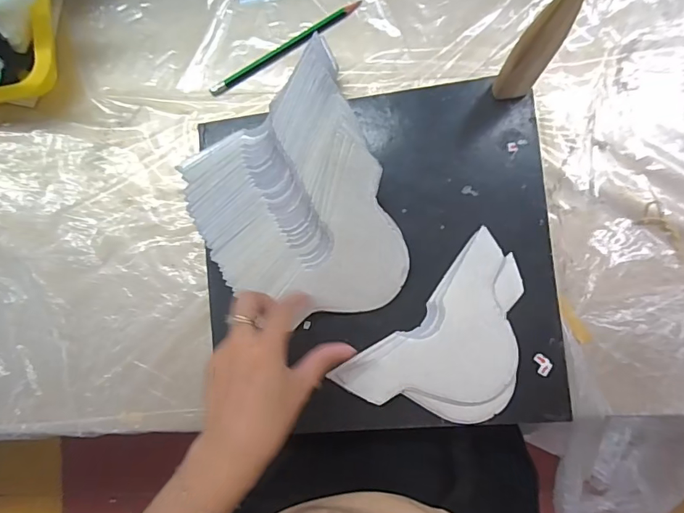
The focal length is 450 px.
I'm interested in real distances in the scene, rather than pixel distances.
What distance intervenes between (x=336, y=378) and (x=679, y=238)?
0.32 meters

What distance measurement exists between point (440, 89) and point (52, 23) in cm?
41.4

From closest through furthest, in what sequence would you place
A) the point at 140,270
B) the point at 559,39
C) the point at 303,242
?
the point at 559,39
the point at 303,242
the point at 140,270

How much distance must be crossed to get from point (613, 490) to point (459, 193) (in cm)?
37.2

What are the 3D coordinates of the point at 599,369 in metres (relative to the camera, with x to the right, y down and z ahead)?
(0.219, 0.097, 0.409)

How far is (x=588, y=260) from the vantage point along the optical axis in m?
0.41

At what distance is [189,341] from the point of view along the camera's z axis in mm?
436

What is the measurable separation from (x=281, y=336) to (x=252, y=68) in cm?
27.9

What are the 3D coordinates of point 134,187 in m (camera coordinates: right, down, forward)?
(-0.215, -0.072, 0.448)

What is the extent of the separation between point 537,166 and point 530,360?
0.17m

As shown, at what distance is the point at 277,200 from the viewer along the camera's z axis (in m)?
0.38

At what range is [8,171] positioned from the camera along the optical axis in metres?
0.46

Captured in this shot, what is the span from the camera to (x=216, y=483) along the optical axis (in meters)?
0.30

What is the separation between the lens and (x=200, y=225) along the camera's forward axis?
40.4 cm

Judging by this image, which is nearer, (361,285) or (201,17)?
(361,285)

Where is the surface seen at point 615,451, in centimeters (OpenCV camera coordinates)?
(32.5, 23.4, 57.3)

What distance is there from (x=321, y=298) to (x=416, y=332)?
0.286ft

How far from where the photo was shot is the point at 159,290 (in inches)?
17.32

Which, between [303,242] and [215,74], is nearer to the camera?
[303,242]

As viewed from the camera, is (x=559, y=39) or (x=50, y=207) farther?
(x=50, y=207)

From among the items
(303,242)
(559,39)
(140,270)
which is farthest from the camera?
(140,270)

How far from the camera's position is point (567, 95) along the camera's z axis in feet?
1.39

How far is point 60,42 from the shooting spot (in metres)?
0.46
